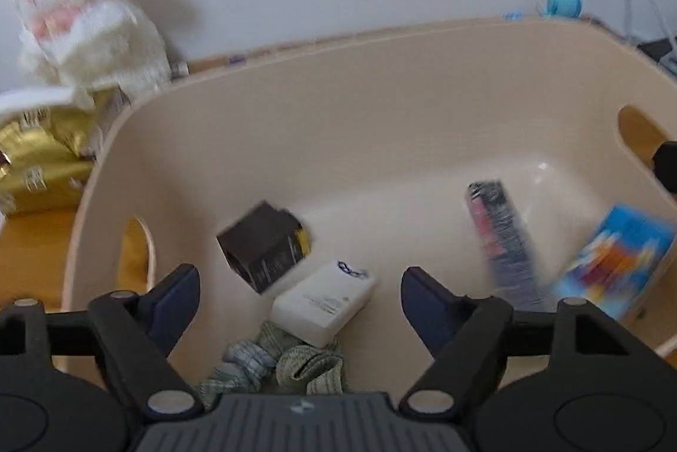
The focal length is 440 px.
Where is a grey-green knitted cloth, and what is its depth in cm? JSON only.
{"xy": [283, 364], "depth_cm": 19.9}
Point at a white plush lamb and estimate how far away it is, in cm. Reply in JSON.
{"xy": [87, 12], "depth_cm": 36.3}
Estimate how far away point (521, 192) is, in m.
0.290
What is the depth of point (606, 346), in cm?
7.1
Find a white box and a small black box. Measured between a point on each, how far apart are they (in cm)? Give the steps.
White box: at (323, 303), depth: about 22.1 cm
Small black box: at (263, 246), depth: about 25.4 cm
Offset across the image: about 4.1 cm
Depth offset = 25.4 - 22.1 = 3.3 cm
Straight-line distance = sqrt(offset across the image^2 + depth offset^2) = sqrt(4.1^2 + 3.3^2) = 5.3 cm
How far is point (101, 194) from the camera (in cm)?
18.0
